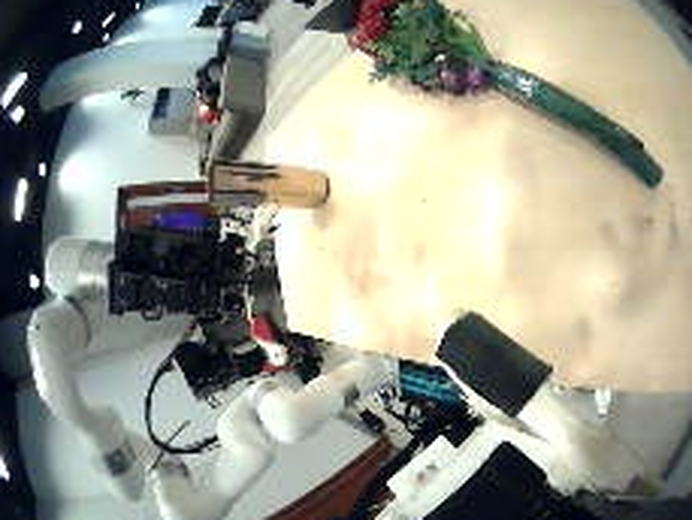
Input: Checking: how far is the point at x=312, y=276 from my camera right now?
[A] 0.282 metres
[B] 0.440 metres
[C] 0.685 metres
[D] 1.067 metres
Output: C
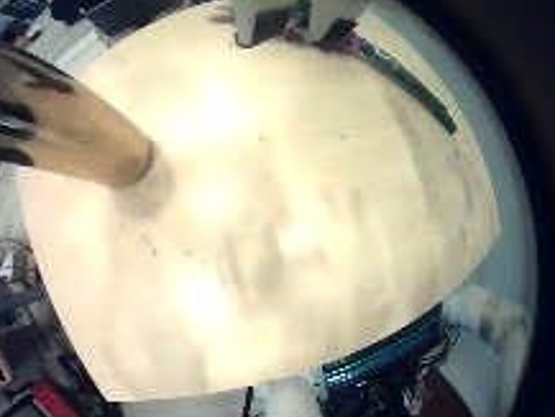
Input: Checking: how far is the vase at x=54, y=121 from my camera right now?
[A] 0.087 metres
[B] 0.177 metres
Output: A
